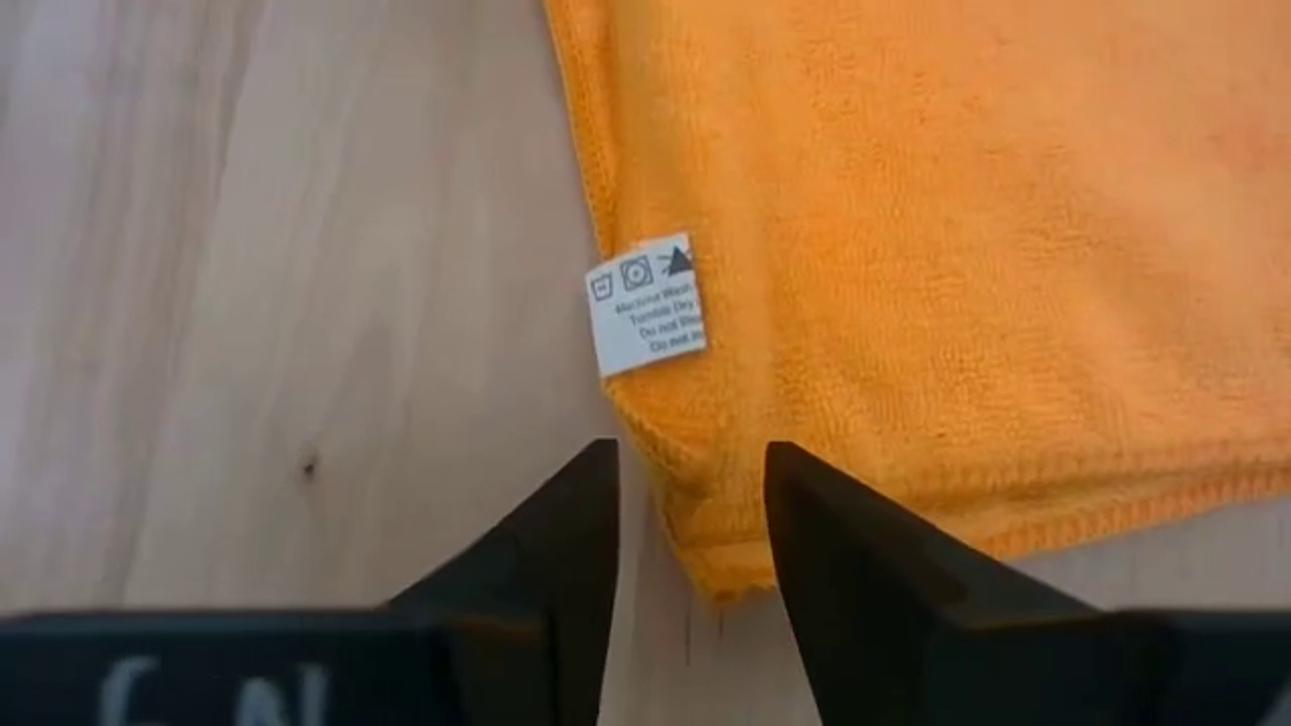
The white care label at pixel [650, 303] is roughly 0.021 meters across.
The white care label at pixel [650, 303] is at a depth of 0.123 meters.
